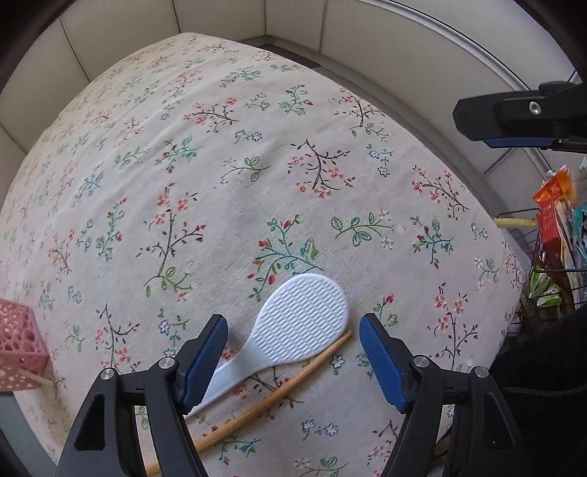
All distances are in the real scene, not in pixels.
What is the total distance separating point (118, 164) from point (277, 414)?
0.250m

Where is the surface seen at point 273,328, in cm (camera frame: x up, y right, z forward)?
(-4.1, -1.3, 12.6)

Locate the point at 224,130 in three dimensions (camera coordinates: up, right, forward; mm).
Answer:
(110, -61, 167)

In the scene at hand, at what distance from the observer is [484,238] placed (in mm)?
152

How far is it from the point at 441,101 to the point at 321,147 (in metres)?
0.598

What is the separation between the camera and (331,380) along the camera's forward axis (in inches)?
4.76

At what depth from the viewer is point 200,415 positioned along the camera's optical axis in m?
0.109

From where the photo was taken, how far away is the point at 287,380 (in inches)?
4.73

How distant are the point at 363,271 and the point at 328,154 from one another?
3.71 inches

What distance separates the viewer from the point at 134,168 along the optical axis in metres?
0.155

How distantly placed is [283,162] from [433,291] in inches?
5.72

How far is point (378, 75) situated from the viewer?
0.533 metres

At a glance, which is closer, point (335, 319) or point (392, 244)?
point (335, 319)

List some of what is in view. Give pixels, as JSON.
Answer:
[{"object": "black wire basket", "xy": [537, 264]}]

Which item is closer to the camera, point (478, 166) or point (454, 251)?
point (454, 251)

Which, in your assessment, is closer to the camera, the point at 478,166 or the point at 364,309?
the point at 364,309

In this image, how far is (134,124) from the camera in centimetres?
17.4

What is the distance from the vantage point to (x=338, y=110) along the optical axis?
0.180 meters
